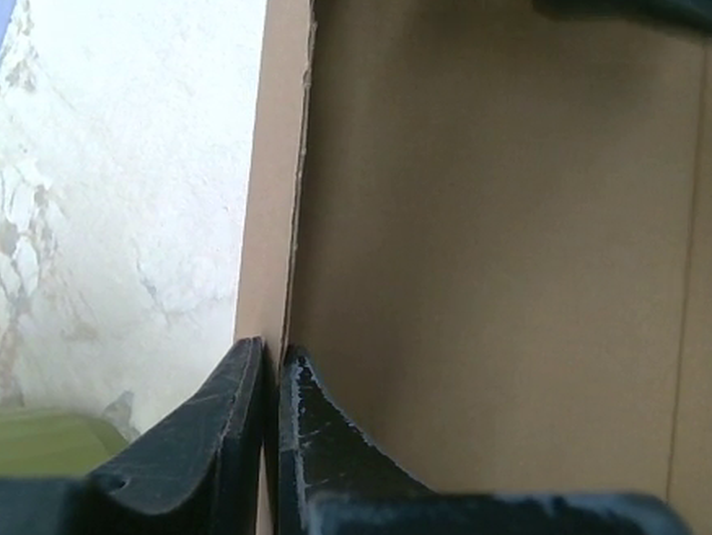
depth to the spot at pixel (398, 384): 20.0 cm
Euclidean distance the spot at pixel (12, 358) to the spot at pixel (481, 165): 38.0 cm
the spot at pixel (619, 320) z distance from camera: 24.1 cm
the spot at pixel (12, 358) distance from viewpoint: 44.1 cm
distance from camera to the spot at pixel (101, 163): 40.9 cm
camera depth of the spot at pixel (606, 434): 23.7 cm
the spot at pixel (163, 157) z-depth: 38.4 cm
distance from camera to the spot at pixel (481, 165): 21.7 cm
